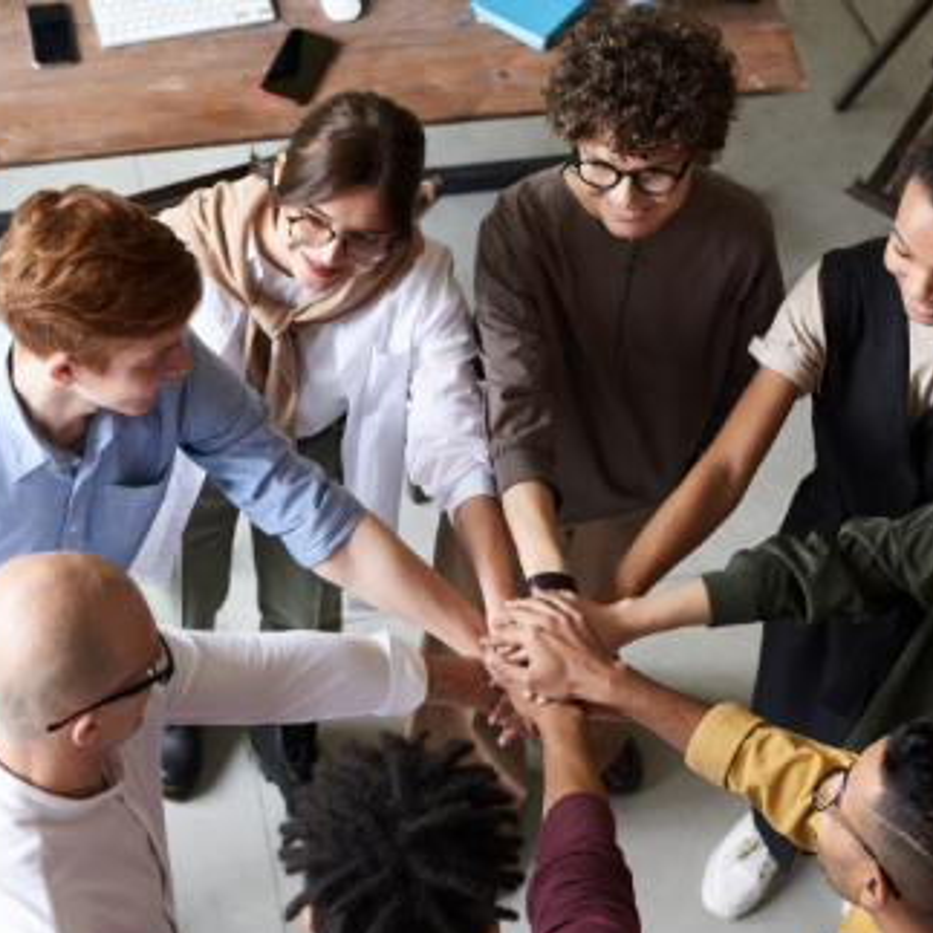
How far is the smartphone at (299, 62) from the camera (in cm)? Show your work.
Edge pixels: (317, 33), (281, 98)
True size across the view ≈ 17.1 cm
Apparent size = √((317 - 281)² + (98 - 33)²) = 74 px
Focal length ≈ 1370 px
Distance = focal length · true size / apparent size = 1370 · 17.1 / 74 = 316.6 cm
